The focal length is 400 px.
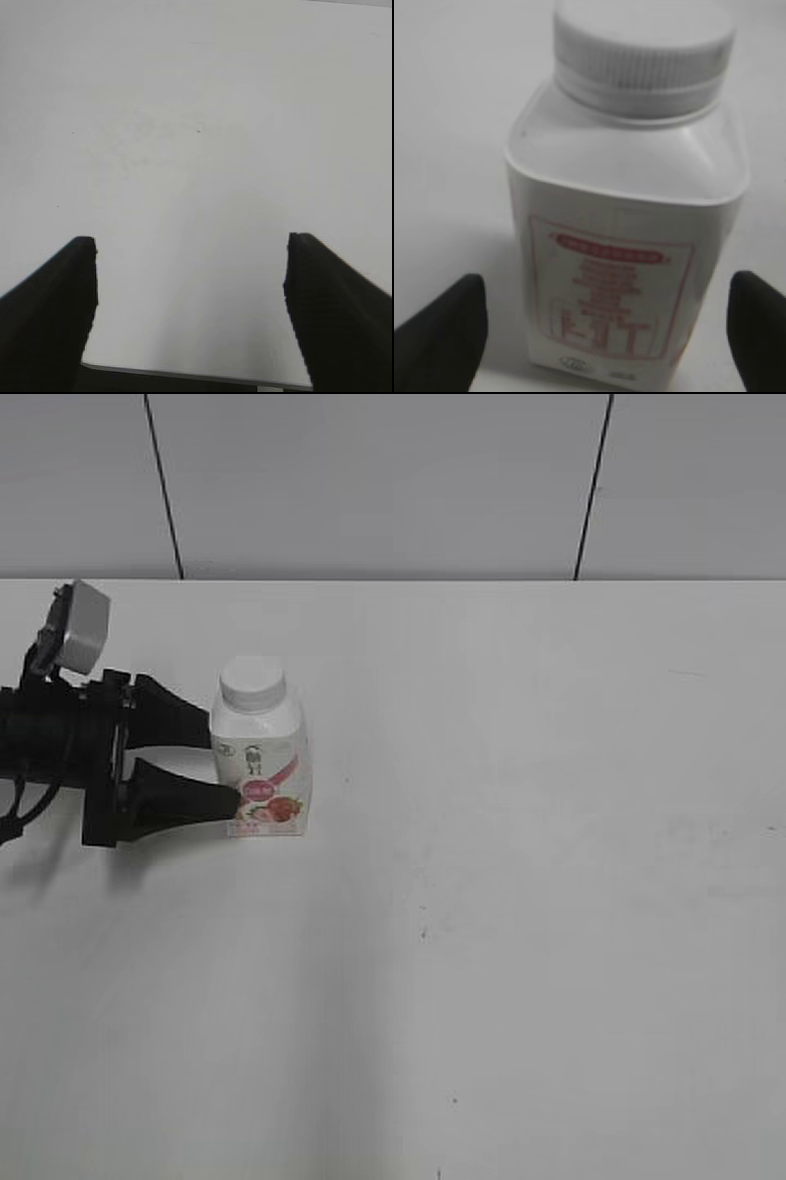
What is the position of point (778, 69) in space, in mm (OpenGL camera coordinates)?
(157, 105, -333)

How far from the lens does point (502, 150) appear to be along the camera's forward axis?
9.22 inches

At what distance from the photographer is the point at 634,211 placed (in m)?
0.086

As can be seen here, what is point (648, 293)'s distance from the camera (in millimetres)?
105

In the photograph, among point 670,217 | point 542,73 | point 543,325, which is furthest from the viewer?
point 542,73

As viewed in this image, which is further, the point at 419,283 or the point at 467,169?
the point at 467,169

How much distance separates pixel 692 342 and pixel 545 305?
7.0 cm

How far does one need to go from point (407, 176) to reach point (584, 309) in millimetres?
142

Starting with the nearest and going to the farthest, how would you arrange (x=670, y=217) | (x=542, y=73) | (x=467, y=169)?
(x=670, y=217) < (x=467, y=169) < (x=542, y=73)

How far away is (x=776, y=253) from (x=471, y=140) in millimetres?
175

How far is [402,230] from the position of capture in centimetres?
19.0

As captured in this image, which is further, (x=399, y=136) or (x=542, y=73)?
(x=542, y=73)

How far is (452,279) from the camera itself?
6.82 inches

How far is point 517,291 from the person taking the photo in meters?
0.171

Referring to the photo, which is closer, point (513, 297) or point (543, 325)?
point (543, 325)

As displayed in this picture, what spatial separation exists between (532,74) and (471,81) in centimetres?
4.3

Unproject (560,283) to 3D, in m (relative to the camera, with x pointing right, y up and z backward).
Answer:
(-0.008, -0.024, -0.110)

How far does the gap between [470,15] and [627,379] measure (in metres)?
0.338

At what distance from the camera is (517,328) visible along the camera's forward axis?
16.0cm

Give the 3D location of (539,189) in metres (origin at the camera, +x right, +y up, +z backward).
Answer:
(-0.011, 0.001, -0.089)

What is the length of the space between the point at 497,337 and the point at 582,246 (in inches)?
3.12

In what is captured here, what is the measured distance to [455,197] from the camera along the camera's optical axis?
0.677ft

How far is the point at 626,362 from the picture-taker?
131 millimetres
